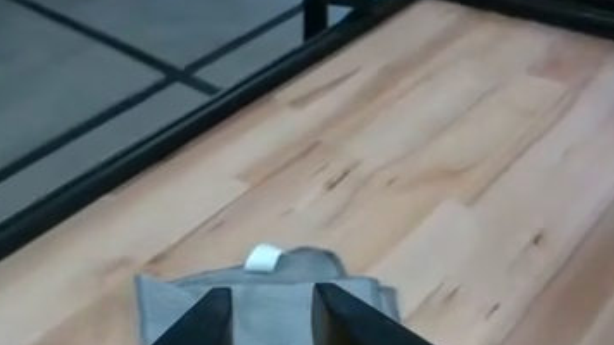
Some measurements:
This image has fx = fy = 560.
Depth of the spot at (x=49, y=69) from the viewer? Approx. 248.4 centimeters.
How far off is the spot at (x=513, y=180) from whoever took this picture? Approx. 49.4 centimeters.
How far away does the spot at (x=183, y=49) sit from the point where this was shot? Approx. 256.6 centimeters.
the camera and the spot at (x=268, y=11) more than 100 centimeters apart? Yep.
